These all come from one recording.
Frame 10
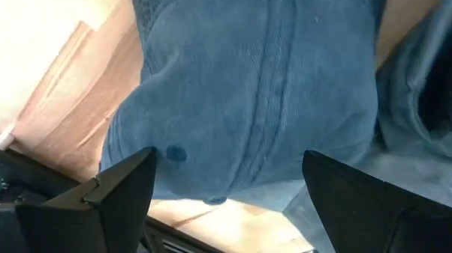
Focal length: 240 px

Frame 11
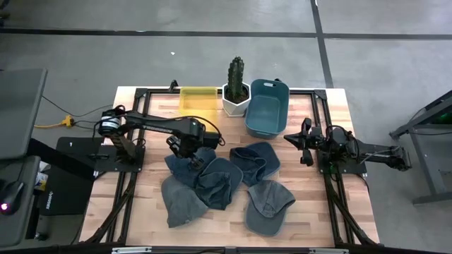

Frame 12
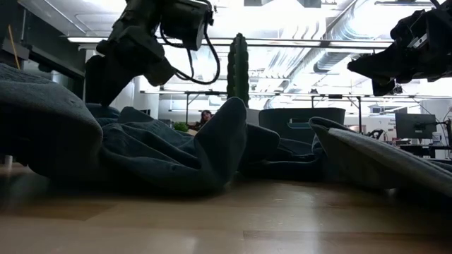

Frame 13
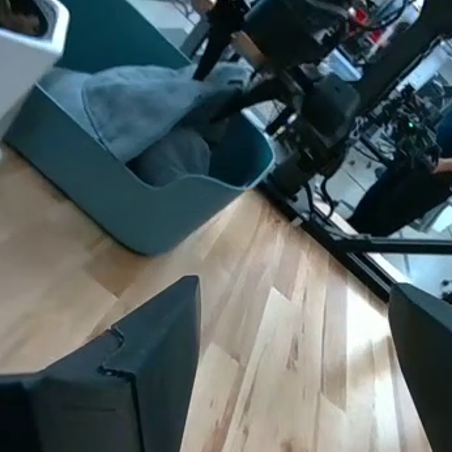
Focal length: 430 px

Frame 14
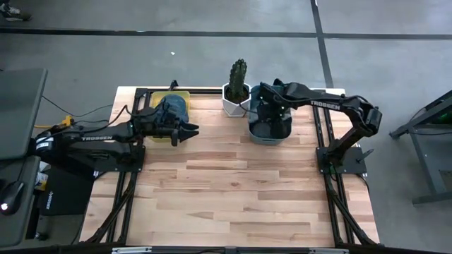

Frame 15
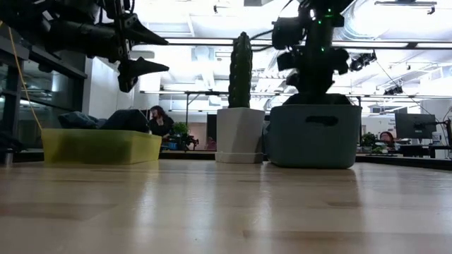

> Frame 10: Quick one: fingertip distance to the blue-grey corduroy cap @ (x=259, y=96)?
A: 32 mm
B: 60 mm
A
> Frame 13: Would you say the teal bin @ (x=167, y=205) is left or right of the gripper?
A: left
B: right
A
